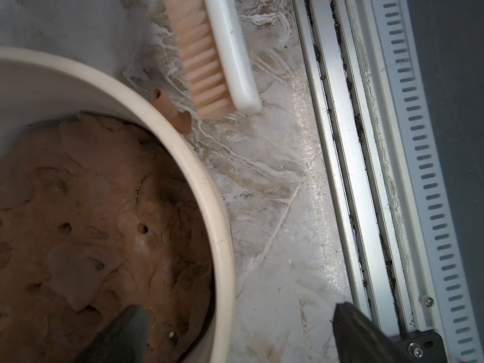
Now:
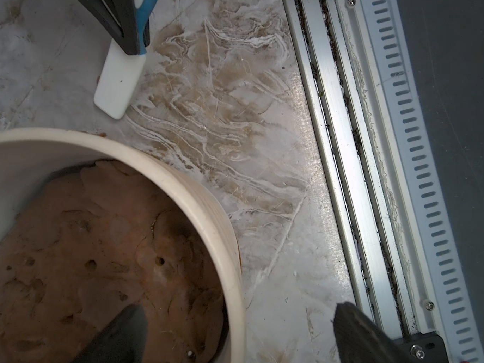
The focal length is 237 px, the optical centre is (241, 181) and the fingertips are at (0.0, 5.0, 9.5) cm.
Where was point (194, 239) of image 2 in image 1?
[182, 206]
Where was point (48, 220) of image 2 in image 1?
[20, 176]
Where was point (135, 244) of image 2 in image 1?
[117, 208]
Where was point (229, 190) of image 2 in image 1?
[223, 170]
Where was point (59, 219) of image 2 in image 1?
[33, 176]
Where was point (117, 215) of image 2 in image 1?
[98, 174]
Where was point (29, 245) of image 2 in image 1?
out of view
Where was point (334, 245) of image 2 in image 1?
[332, 234]
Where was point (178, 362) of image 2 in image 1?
[158, 343]
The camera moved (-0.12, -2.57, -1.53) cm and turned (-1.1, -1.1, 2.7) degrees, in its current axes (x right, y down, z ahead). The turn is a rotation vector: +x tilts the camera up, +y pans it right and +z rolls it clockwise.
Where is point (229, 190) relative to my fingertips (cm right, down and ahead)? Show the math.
In image 1: (223, 170)
Lens distortion: small, but non-square pixels can throw off triangulation
Depth ≈ 28.6 cm
Right of the camera = (x − centre x) × depth ÷ focal length = (229 − 241) × 28.6 ÷ 237 = -1.4 cm
Down from the camera = (y − centre y) × depth ÷ focal length = (190 − 181) × 28.6 ÷ 237 = 1.1 cm
Offset = (right, down, depth) − fingertips = (-1.4, 1.1, 28.6) − (0.0, 5.0, 9.5) = (-1.4, -3.9, 19.1) cm
Between the fingers? no
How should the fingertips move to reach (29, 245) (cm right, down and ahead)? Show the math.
In image 1: out of view, so can't triangulate
Depth ≈ 17.3 cm
Right of the camera ≈ -15.4 cm
Down from the camera ≈ 4.4 cm
Offset = (right, down, depth) − fingertips = (-15.4, 4.4, 17.3) − (0.0, 5.0, 9.5) = (-15.4, -0.6, 7.8) cm
Between the fingers? no
